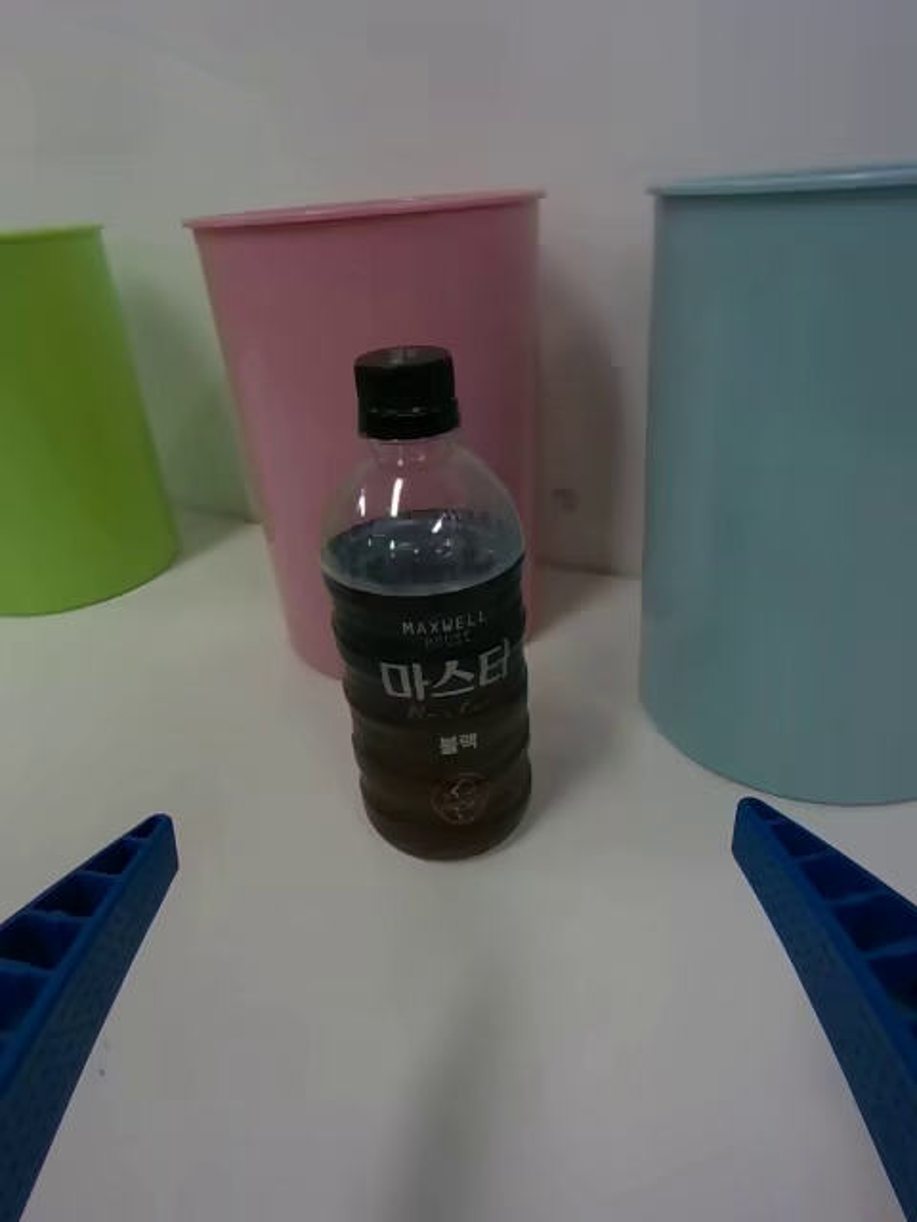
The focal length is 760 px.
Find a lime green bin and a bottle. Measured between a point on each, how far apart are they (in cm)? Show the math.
Lime green bin: pixel (81, 485), depth ≈ 46.8 cm
Bottle: pixel (421, 566), depth ≈ 22.7 cm
Offset in the image plane ≈ 23.3 cm
Depth offset = 46.8 - 22.7 = 24.1 cm
Total distance = sqrt(offset in the image plane^2 + depth offset^2) = sqrt(23.3^2 + 24.1^2) = 33.5 cm
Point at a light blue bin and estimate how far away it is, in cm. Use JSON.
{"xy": [782, 545], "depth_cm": 25.5}
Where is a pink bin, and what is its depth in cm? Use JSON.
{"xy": [291, 312], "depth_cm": 30.0}
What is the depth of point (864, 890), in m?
0.11
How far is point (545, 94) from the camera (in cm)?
37.3
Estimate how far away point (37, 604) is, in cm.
48.7
